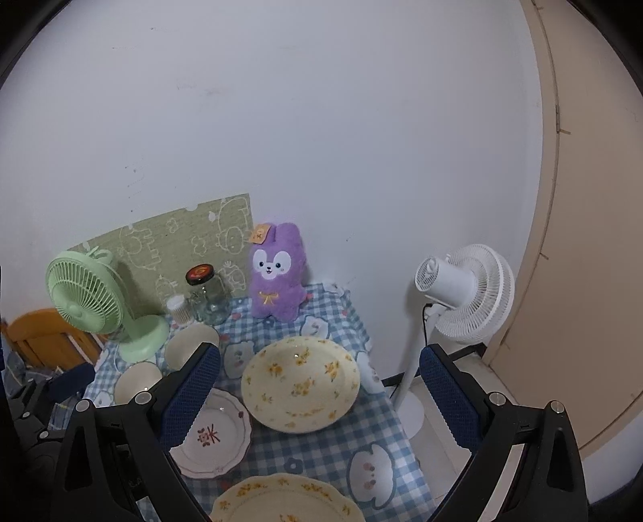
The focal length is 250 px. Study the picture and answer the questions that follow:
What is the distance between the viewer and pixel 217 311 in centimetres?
55.6

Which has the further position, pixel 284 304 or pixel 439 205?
pixel 439 205

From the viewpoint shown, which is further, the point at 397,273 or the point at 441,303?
the point at 397,273

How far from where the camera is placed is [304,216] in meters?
0.582

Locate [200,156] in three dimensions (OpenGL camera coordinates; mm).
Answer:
(-259, 261, -449)

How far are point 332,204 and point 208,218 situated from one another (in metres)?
0.297

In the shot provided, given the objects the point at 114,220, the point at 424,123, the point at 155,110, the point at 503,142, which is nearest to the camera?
the point at 155,110

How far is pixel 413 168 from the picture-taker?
57.3cm

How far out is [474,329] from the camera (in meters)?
0.524

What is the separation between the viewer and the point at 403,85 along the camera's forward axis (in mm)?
448

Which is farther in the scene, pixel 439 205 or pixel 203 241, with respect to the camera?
pixel 439 205

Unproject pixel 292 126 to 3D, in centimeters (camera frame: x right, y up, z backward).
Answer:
(-5.9, 32.4, -46.5)

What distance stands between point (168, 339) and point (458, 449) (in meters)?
1.203

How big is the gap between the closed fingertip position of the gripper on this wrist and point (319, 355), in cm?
34.6

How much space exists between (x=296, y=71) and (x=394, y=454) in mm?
734

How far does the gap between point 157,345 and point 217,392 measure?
0.257m

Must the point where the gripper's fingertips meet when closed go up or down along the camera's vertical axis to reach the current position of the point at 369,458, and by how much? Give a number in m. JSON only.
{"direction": "down", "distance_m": 0.235}

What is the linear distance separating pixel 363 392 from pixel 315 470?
0.163m

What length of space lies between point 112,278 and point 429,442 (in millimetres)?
1255

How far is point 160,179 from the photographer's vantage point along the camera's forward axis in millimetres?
447

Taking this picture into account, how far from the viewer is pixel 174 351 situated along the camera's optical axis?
42.8cm

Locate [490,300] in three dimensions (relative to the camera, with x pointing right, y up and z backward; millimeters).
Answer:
(419, -60, -504)

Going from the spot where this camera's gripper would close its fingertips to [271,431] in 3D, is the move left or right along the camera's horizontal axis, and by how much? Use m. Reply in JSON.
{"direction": "left", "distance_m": 0.079}

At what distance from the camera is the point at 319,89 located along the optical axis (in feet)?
1.411

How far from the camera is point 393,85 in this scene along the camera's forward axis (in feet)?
1.461

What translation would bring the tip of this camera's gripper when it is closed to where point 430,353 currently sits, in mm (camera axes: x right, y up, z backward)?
(50, 0, 26)

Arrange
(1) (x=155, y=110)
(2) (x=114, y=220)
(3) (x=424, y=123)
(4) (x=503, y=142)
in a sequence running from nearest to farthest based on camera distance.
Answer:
1. (1) (x=155, y=110)
2. (2) (x=114, y=220)
3. (3) (x=424, y=123)
4. (4) (x=503, y=142)
